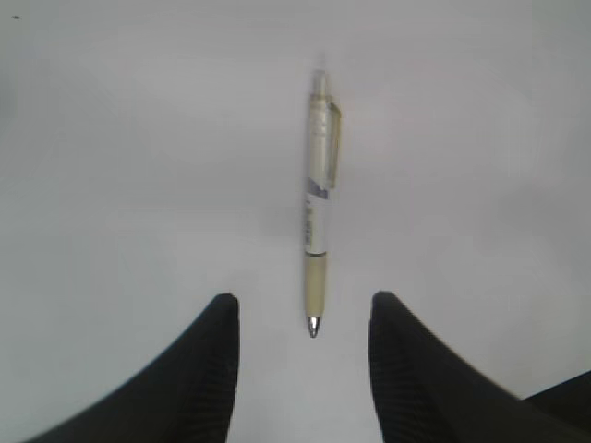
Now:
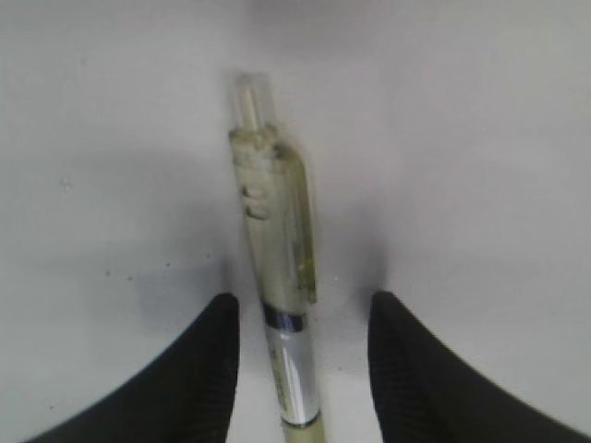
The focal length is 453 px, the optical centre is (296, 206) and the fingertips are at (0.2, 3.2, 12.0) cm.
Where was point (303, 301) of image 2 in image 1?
[328, 183]
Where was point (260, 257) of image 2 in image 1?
[314, 155]
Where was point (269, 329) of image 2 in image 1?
[309, 195]
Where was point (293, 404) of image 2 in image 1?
[315, 241]
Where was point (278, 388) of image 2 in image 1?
[308, 232]
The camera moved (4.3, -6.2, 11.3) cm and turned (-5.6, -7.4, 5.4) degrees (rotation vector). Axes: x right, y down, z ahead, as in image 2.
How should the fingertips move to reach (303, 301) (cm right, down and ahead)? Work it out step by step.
Same point in image 1: (328, 183)
Lens distortion: small
With the camera's turn undone = (328, 183) rotated by (5.6, 7.4, -5.4) degrees = (384, 132)
Shift in y = 132 - 301 = -169 px
Pixels from centre = 132 - 206 = -74 px
Depth = (focal length × move down - pixels from centre × move ahead) / shift = (453 × (-6.2) - (-74) × 11.3) / (-169) = (-2808.6 - (-836.2)) / (-169) = -1972.4 / (-169) = 11.7 cm
Right of the camera = (x - centre x) × depth / focal length = (303 - 296) × 11.7 / 453 = 0.2 cm
Down from the camera = (y - centre y) × depth / focal length = (301 - 206) × 11.7 / 453 = 2.5 cm
Offset = (right, down, depth) - fingertips = (0.2, 2.5, 11.7) - (0.2, 3.2, 12.0) = (0.0, -0.7, -0.3) cm
Is that point where the fingertips would close? yes
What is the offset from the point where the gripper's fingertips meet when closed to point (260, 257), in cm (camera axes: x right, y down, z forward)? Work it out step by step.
Same point in image 1: (314, 155)
Lens distortion: small
With the camera's turn undone = (314, 155) rotated by (5.6, 7.4, -5.4) degrees = (367, 104)
Shift in y = 104 - 257 = -153 px
Pixels from centre = 104 - 206 = -102 px
Depth = (focal length × move down - pixels from centre × move ahead) / shift = (453 × (-6.2) - (-102) × 11.3) / (-153) = (-2808.6 - (-1152.6)) / (-153) = -1656 / (-153) = 10.8 cm
Right of the camera = (x - centre x) × depth / focal length = (260 - 296) × 10.8 / 453 = -0.9 cm
Down from the camera = (y - centre y) × depth / focal length = (257 - 206) × 10.8 / 453 = 1.2 cm
Offset = (right, down, depth) - fingertips = (-0.9, 1.2, 10.8) - (0.2, 3.2, 12.0) = (-1.1, -2.0, -1.2) cm
Is that point where the fingertips would close? no
